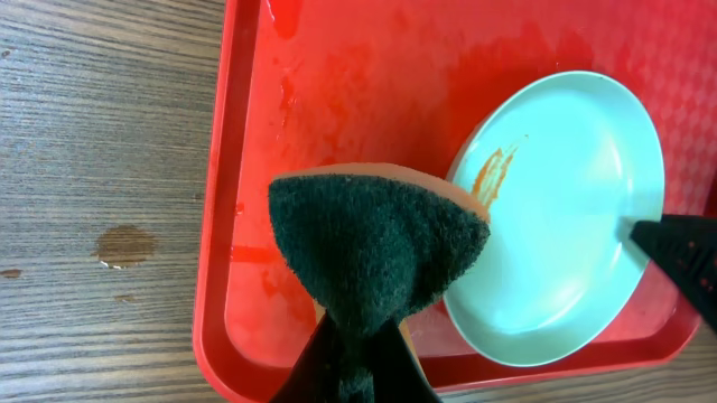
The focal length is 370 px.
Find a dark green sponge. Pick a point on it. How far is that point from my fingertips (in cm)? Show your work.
Where the fingertips would meet: pixel (356, 331), depth ≈ 9.5 cm
Dark green sponge: pixel (379, 241), depth ≈ 8.2 cm
Ahead = object depth - fingertip depth = 8.2 - 9.5 = -1.3 cm
Right of the fingertips ≈ 0.5 cm
Down from the fingertips ≈ -2.5 cm
Straight-line distance = sqrt(ahead^2 + right^2 + down^2) = sqrt((-1.3)^2 + 0.5^2 + (-2.5)^2) = 2.9 cm
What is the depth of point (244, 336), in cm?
18.5
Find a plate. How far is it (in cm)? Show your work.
Location: (558, 161)
Edges: (549, 362), (560, 74)
Size in pixels = sqrt((560 - 549)^2 + (362 - 74)^2) = 288 px
Physical size ≈ 18.6 cm
Depth = focal length * physical size / size in pixels = 370 * 18.6 / 288 = 23.9 cm
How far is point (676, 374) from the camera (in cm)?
34.1
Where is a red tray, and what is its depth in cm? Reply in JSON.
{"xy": [364, 80], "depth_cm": 18.3}
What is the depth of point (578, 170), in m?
0.243
